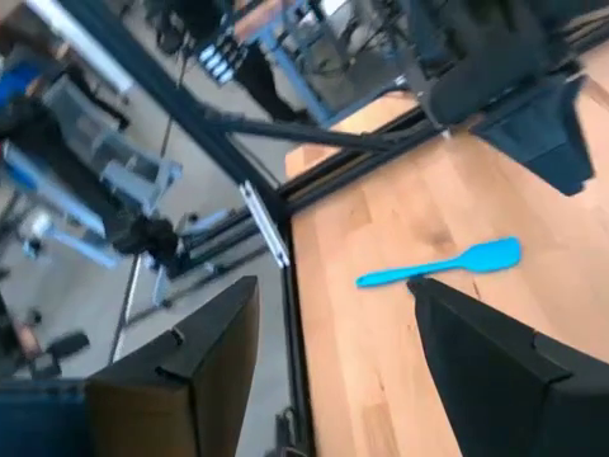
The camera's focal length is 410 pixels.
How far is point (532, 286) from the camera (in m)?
0.436
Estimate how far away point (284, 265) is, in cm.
66.9
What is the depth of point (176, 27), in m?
1.783
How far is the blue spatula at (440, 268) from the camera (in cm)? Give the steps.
Real size ≈ 20.2 cm
Opposite edges: (360, 288), (520, 249)
Apparent size = sqrt((520 - 360)^2 + (288 - 249)^2) = 165 px
Distance = focal length * real size / apparent size = 410 * 20.2 / 165 = 50.2 cm
